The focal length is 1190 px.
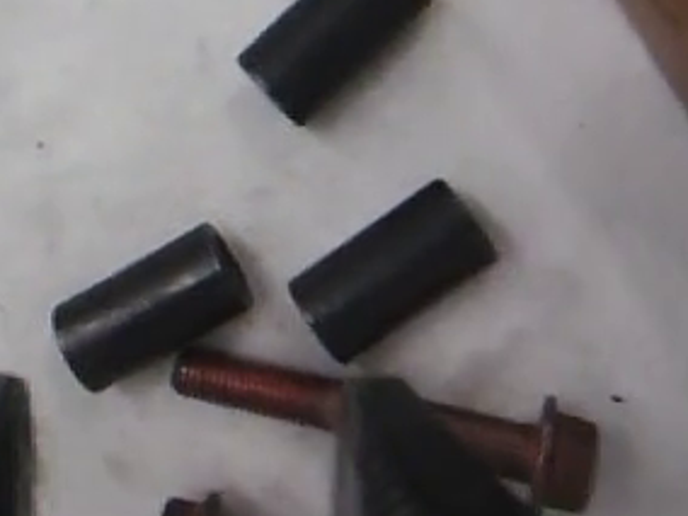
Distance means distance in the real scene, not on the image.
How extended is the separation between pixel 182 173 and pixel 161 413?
0.05m

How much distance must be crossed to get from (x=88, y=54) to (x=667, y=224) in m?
0.11

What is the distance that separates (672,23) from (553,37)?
36 millimetres

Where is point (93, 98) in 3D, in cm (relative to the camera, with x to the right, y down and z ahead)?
(-4.9, -3.1, 22.8)

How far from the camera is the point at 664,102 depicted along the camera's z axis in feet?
0.73

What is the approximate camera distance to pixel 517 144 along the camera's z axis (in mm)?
223

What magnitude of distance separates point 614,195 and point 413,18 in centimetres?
4.8

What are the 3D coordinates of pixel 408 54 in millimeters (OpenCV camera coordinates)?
(12, -38, 225)

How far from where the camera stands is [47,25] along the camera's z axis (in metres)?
0.23

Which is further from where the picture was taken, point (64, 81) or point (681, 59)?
point (64, 81)

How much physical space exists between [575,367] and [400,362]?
1.20 inches

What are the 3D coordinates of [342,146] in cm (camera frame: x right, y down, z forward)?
(0.0, -2.1, 22.5)

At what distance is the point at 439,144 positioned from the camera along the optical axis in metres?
0.22

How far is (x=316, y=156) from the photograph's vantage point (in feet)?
0.74

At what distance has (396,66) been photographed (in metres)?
0.23

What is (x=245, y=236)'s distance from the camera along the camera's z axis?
0.744 ft

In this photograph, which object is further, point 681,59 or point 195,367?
point 195,367

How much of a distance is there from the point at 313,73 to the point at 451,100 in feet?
0.09

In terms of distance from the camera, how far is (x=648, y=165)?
0.22 metres

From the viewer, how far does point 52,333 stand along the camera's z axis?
22.9cm
